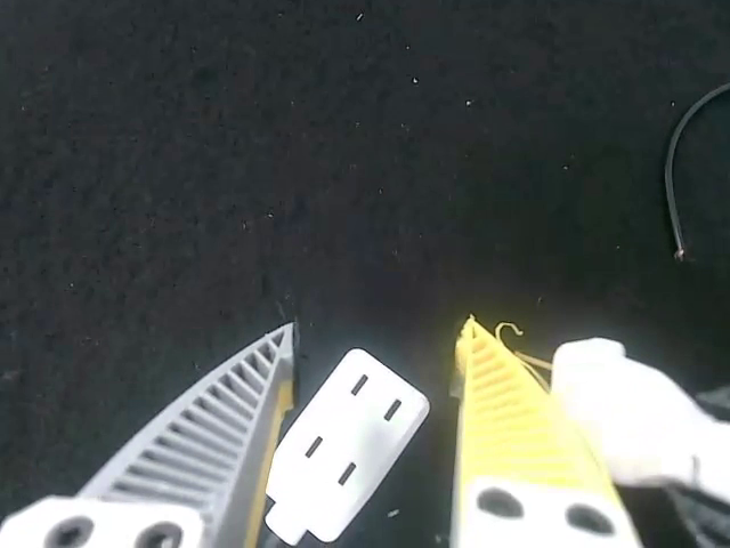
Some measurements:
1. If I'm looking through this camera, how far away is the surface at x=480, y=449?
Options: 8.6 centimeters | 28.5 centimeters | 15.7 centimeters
8.6 centimeters
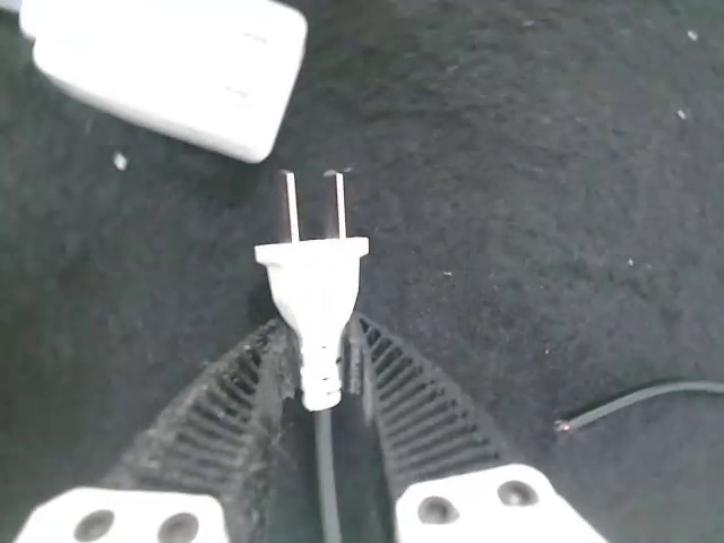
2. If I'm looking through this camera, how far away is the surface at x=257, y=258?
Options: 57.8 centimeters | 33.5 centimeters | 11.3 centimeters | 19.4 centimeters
11.3 centimeters
